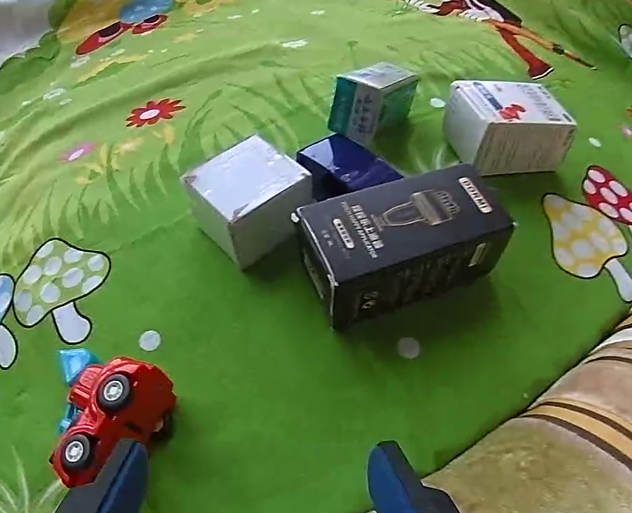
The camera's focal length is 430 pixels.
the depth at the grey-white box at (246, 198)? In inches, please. 7.0 in from the camera.
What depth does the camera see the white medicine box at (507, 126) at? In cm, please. I'd say 20.2 cm.
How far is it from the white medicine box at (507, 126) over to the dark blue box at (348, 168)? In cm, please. I'd say 8.9 cm.
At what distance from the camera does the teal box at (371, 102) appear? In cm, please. It's roughly 20.0 cm from the lens.
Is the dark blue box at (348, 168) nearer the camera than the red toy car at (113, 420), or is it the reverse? Looks like the red toy car.
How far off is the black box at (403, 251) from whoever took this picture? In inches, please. The depth is 6.1 in.
